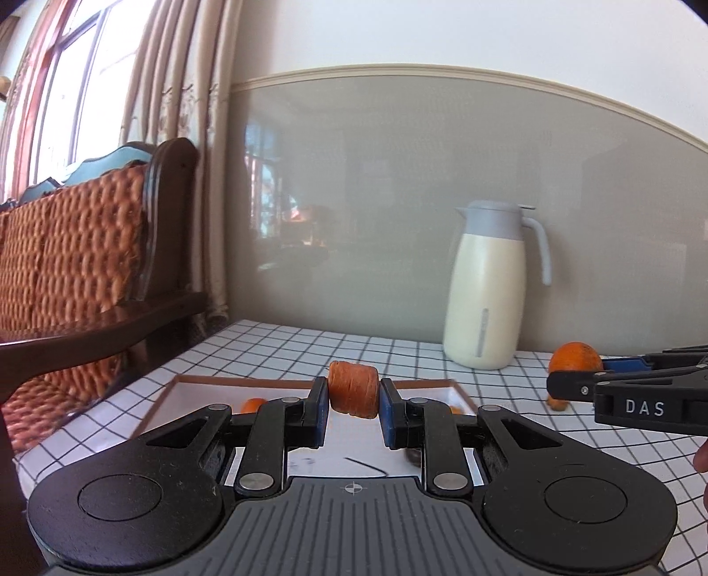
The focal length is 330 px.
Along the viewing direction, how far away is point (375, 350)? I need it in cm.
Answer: 60.0 centimetres
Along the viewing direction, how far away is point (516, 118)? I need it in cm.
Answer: 54.4 centimetres
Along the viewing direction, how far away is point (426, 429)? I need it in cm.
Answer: 8.4 centimetres
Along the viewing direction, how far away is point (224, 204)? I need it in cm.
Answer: 71.8 centimetres
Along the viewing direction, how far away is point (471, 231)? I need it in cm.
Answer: 51.4 centimetres
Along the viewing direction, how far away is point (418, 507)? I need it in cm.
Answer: 5.3 centimetres
